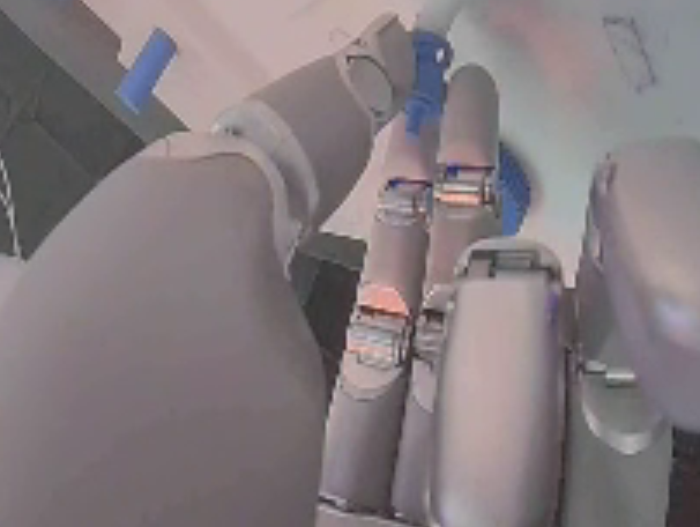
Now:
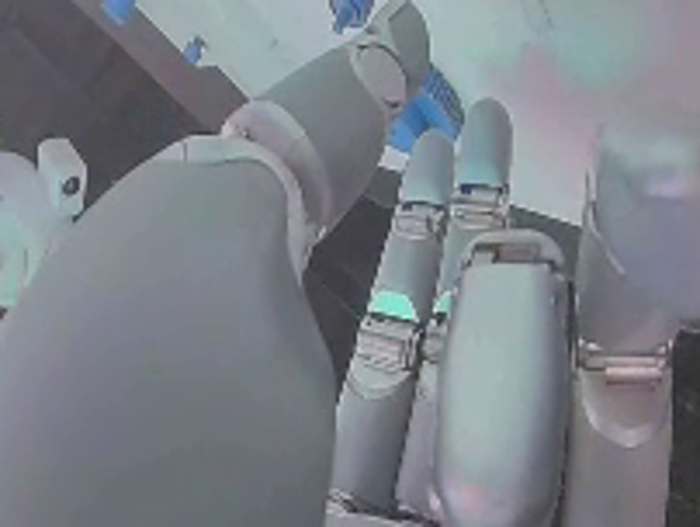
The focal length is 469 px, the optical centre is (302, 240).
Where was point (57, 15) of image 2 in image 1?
[75, 108]
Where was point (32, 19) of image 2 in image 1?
[51, 111]
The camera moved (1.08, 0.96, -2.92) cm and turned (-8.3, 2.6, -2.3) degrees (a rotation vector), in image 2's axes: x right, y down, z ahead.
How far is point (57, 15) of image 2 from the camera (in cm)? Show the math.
In image 1: (75, 108)
Lens distortion: too large to triangulate
Depth by eye ≈ 125.3 cm
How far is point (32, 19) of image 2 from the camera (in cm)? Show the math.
In image 1: (51, 111)
Lens distortion: too large to triangulate
Depth by eye ≈ 122.6 cm
